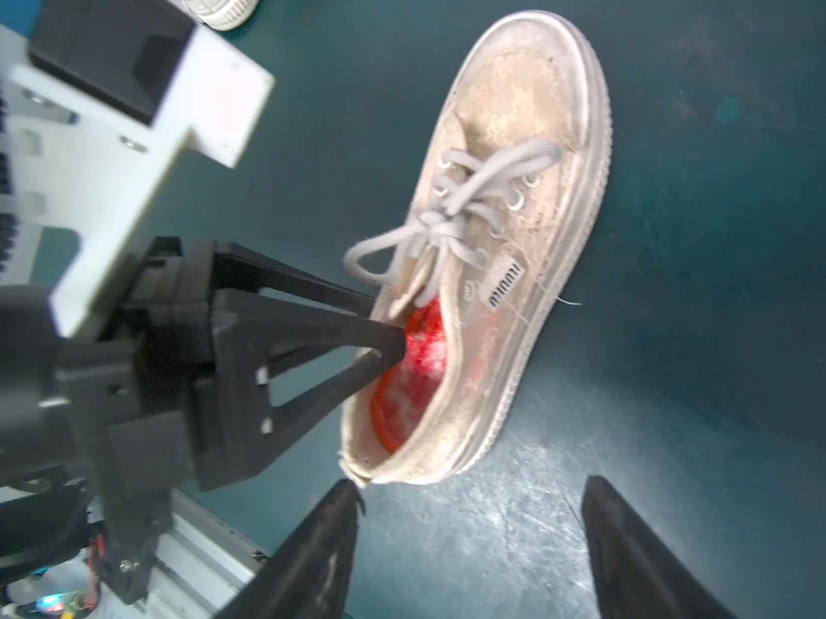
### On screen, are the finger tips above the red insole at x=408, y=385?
no

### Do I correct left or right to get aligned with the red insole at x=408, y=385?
left

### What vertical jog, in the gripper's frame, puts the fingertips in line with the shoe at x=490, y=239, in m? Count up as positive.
0.04

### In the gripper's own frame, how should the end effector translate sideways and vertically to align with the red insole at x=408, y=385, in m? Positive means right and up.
-0.03, -0.03

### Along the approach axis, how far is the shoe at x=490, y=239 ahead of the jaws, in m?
0.09

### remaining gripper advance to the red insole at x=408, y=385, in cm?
8

